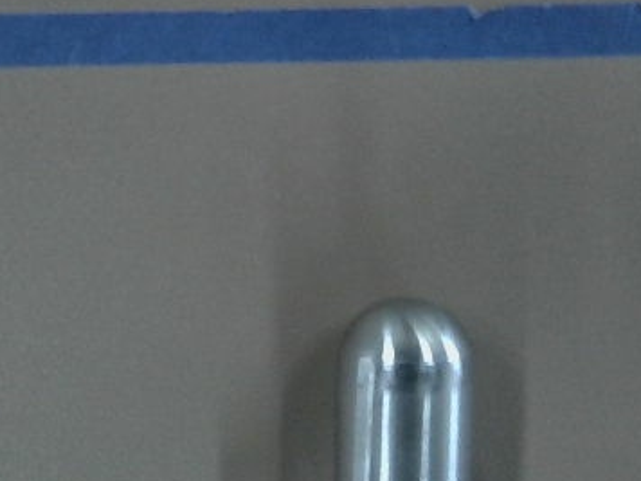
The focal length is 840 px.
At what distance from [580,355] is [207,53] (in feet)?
0.304

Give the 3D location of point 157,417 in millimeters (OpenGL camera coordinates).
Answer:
(-32, -35, -167)

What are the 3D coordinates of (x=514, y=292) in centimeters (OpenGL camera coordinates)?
(3.7, -1.0, -16.4)

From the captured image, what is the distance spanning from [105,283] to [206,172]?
0.030 metres

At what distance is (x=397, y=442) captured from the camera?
0.158 metres

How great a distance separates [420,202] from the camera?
6.34 inches

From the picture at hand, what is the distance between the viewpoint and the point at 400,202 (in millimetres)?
161

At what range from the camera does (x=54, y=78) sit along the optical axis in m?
0.156

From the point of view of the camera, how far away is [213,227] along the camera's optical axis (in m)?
0.161

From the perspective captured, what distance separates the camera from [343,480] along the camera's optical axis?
0.164m

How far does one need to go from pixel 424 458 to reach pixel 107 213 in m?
0.076

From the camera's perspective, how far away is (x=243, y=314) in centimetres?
16.4

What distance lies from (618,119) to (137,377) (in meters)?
0.105

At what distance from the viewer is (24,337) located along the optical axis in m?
0.164

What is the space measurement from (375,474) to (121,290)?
6.0cm

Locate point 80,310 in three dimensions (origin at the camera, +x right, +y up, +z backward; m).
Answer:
(-0.047, -0.014, -0.164)

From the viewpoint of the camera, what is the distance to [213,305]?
6.44 inches

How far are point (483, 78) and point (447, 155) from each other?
16 millimetres
